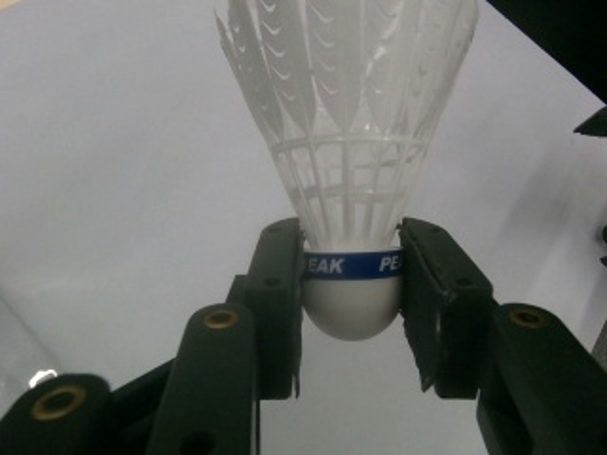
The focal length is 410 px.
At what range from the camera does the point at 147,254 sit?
0.265 meters

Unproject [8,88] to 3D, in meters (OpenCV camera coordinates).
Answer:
(-0.197, -0.093, 0.276)

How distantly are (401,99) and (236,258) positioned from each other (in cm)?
21.9

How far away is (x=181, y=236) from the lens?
0.275 metres

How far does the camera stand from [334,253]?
0.083 m

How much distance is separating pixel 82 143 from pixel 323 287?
0.837ft

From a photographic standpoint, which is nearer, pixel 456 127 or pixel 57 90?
pixel 57 90

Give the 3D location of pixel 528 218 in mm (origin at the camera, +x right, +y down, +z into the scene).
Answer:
(198, -7, 358)

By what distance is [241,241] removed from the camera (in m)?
0.284

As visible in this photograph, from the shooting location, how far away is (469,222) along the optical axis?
34.0 cm

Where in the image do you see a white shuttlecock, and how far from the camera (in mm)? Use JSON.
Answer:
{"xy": [348, 143], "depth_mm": 73}

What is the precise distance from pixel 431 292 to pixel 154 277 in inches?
8.66

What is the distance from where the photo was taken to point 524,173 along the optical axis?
375 millimetres

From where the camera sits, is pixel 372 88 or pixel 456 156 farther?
pixel 456 156

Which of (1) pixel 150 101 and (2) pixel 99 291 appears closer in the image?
(2) pixel 99 291

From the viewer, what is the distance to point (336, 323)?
8.7 centimetres

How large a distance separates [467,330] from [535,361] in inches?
0.60

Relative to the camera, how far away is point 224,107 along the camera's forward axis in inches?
12.42
